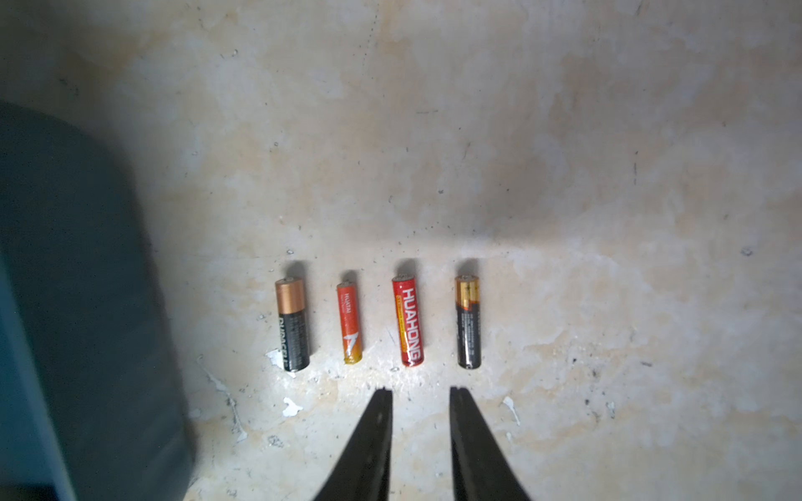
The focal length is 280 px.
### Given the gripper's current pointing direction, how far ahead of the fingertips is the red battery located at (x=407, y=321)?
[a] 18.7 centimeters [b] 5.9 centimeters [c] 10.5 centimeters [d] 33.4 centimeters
b

